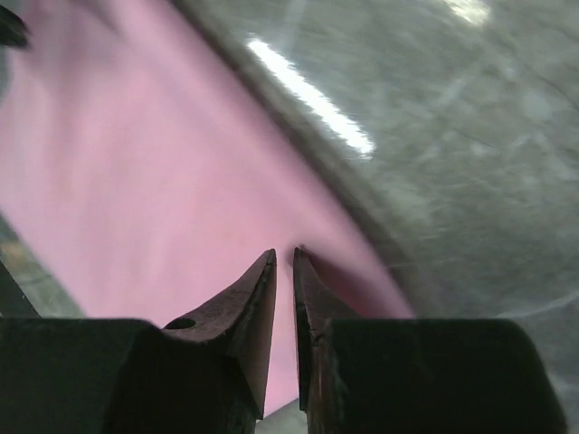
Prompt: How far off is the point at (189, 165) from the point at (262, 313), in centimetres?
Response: 10.1 centimetres

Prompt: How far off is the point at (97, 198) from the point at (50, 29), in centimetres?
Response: 9.9 centimetres

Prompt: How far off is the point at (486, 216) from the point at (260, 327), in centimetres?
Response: 8.1 centimetres

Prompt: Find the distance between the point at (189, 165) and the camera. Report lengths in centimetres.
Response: 18.0 centimetres

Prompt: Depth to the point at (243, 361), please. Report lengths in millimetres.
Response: 74 millimetres

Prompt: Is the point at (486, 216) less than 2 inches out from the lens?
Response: no

